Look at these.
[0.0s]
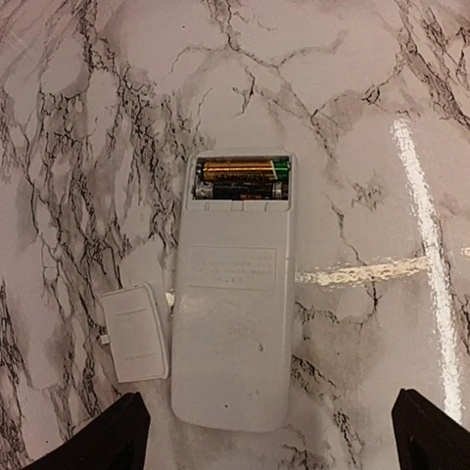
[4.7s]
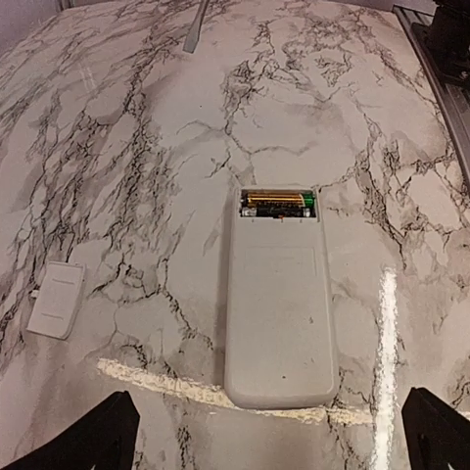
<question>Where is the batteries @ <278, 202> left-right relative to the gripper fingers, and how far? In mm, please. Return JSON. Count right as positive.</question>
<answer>{"right_mm": 6}</answer>
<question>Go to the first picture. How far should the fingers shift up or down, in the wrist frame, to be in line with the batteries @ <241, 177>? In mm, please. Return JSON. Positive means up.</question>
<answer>{"up_mm": 52}</answer>
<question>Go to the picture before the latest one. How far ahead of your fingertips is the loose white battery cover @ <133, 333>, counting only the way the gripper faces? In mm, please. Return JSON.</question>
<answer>{"value_mm": 61}</answer>
